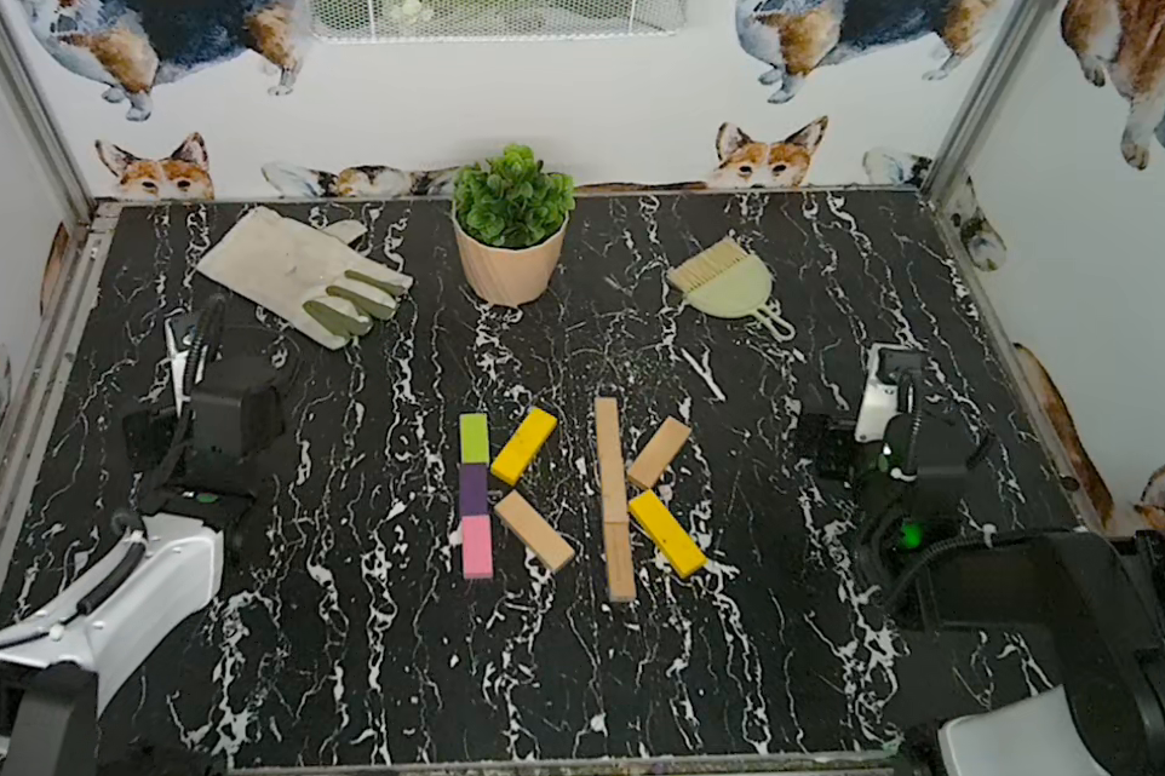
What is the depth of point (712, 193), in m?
1.269
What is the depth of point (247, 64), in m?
1.109
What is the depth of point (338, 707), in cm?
82.6
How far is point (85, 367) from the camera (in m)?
1.071
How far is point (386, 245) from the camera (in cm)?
119.2
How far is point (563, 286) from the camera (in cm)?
114.5
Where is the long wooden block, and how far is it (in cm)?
(518, 515), 93.4 cm
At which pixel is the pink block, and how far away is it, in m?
(476, 552), 0.893 m
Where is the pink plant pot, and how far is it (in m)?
(514, 279), 1.063 m
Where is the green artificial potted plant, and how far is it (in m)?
(514, 199), 1.028 m
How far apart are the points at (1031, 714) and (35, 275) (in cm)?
114.7
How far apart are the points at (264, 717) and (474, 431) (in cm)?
34.5
